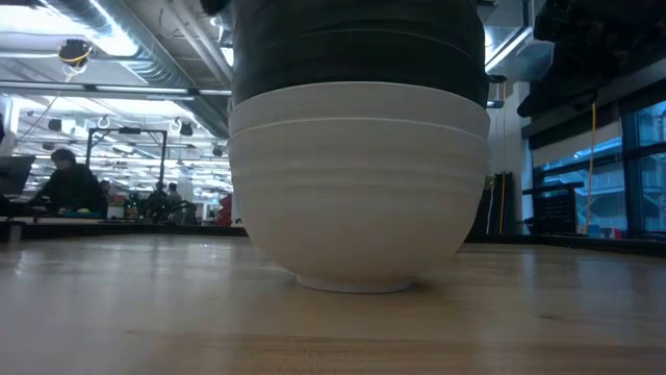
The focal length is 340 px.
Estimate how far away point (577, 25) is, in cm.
36.4
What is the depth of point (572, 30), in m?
0.384
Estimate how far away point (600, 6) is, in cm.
29.8
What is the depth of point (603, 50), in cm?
34.0
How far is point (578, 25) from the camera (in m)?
0.363
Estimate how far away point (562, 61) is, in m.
0.367
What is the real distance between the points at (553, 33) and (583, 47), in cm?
7.4
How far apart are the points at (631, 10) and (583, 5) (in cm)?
3.6
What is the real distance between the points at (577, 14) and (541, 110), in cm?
10.1
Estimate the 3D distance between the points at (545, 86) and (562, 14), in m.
0.082
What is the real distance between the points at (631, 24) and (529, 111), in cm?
11.7
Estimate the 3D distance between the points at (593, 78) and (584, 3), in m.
0.079
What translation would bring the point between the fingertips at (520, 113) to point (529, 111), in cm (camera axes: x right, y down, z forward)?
0.4, 0.1, -1.1
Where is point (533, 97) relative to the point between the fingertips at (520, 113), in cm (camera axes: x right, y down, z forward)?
0.7, -1.5, -1.3
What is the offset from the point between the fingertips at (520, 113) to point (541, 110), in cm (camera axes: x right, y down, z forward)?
2.1, -0.1, -0.6
